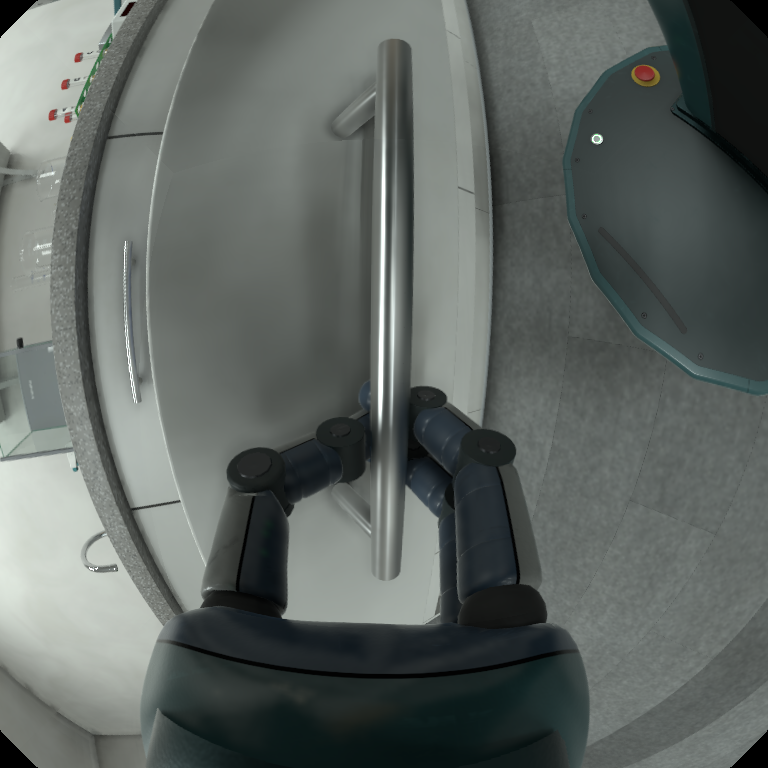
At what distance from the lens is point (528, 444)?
749 millimetres

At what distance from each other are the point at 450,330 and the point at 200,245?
12.0cm

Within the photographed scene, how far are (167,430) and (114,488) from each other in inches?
15.55

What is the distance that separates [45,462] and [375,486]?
1243mm

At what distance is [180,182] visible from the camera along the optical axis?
0.073 meters

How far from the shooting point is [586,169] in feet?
1.035

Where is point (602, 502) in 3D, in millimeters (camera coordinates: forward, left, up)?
(572, -515, -279)

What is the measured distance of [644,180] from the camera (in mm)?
250

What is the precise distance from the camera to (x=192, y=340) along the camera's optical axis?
0.090 metres

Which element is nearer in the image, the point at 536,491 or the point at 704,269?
the point at 704,269

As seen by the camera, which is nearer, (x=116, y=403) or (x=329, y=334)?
(x=329, y=334)

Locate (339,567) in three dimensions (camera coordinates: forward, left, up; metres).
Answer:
(0.148, 0.024, -0.100)

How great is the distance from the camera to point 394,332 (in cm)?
8.3

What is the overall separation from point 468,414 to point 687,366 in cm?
60.1

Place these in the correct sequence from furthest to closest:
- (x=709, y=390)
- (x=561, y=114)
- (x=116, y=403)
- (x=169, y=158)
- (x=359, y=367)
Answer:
(x=561, y=114) > (x=709, y=390) > (x=116, y=403) > (x=359, y=367) > (x=169, y=158)

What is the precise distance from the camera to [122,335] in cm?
30.6

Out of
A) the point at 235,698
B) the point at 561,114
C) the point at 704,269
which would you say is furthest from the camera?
the point at 561,114

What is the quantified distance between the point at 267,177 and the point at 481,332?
76.8 centimetres

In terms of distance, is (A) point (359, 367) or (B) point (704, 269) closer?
(A) point (359, 367)

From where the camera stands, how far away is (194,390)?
3.69 inches

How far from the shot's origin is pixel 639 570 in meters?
0.469

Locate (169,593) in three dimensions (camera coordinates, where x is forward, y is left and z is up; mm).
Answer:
(387, 397, -388)

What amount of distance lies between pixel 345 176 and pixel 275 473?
112 mm
